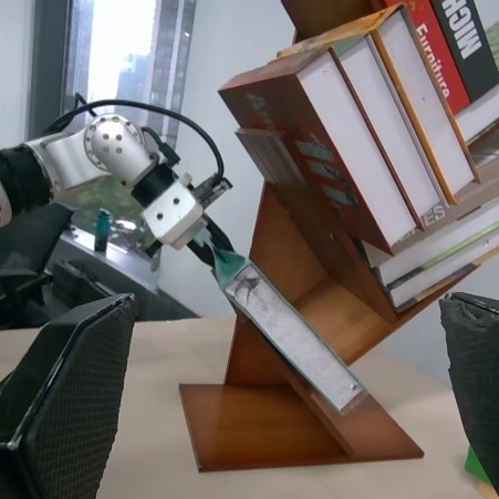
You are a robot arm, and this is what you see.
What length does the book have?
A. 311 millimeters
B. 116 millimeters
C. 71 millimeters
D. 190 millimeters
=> D
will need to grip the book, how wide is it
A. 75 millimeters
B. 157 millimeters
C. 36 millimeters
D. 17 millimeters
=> C
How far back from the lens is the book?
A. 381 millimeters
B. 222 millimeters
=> A
